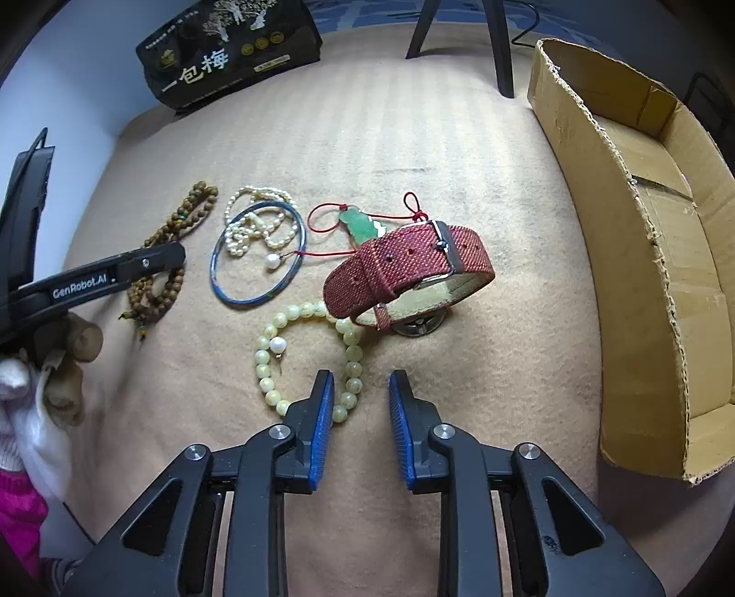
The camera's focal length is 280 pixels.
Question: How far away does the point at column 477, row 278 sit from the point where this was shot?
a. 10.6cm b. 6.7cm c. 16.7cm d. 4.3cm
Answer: a

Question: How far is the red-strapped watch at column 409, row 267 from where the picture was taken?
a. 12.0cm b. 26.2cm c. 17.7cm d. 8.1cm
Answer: d

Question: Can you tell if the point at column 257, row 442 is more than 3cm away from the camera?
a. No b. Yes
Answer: b

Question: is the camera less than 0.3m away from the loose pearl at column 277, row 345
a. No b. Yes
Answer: b

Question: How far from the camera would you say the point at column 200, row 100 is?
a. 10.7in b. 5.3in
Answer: a

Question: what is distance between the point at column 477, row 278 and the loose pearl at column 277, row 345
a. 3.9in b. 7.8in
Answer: a

